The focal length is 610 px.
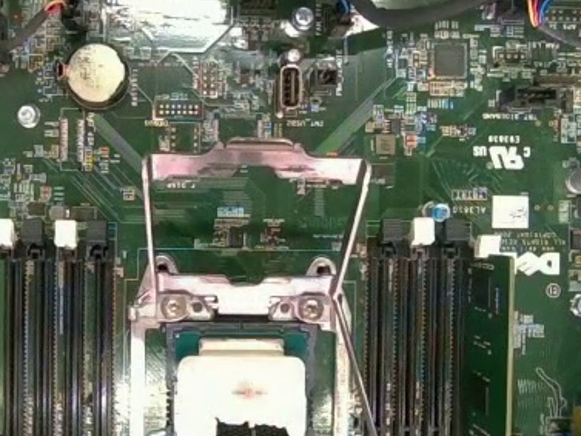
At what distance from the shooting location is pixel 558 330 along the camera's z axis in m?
0.227

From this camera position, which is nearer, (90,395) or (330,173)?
(330,173)

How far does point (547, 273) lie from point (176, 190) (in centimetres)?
13.4

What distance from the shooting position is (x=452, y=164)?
22.2cm

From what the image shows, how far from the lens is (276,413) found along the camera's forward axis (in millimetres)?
201

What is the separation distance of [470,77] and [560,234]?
0.210ft

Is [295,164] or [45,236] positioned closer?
[295,164]

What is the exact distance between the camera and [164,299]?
0.203 meters

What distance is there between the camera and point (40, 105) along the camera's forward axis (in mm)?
202

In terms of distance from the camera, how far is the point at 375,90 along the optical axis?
219 mm

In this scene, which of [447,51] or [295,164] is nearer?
[295,164]

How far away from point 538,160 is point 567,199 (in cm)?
1.7

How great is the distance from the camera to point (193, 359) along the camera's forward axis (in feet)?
0.662

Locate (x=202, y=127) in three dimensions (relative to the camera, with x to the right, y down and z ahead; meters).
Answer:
(-0.031, -0.031, 0.210)

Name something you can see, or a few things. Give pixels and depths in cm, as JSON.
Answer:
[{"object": "load plate", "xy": [256, 160], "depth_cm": 16.2}, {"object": "cpu", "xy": [242, 393], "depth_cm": 20.4}, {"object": "motherboard", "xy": [187, 71], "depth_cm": 20.9}, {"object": "socket", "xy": [157, 433], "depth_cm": 20.6}]

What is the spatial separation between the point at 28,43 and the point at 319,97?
10.3cm

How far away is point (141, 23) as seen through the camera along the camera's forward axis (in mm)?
207

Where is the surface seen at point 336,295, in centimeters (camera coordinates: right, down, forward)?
(1.5, 2.6, 21.2)
